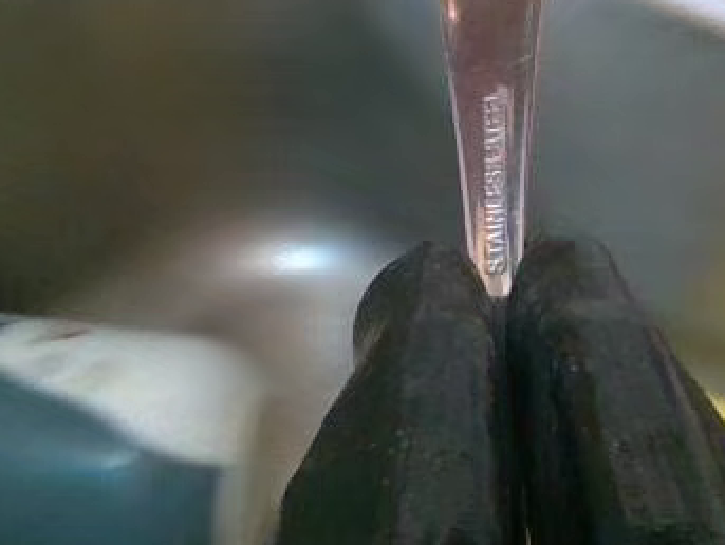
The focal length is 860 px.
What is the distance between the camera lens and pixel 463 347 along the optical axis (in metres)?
0.071

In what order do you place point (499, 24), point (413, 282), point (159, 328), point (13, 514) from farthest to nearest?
point (159, 328), point (13, 514), point (499, 24), point (413, 282)

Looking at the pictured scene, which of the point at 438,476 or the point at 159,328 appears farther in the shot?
the point at 159,328

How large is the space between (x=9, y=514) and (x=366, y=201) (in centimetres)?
14.8

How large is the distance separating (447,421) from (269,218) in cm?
25.5

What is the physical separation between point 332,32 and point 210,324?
111 millimetres

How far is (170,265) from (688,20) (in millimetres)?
195

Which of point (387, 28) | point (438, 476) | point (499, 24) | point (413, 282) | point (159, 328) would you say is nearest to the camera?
point (438, 476)

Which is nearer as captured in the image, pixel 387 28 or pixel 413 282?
pixel 413 282

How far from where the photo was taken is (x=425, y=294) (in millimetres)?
80

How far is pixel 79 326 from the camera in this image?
0.777 ft

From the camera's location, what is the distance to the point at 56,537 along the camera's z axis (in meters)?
0.212

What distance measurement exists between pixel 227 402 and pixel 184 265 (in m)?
0.091

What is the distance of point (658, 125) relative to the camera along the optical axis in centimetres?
22.2

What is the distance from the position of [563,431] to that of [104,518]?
0.560ft

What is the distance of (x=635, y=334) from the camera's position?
0.070 m

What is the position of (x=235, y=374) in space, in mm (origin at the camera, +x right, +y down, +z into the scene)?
(-35, 29, 246)

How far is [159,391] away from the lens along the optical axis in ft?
0.727

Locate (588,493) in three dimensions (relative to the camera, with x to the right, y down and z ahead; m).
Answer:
(0.016, 0.016, 0.060)

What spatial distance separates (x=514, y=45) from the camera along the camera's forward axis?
114 millimetres

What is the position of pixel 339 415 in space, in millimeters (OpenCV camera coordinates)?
(-2, 11, 69)

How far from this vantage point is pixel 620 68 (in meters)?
0.219

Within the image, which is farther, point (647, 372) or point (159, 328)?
point (159, 328)
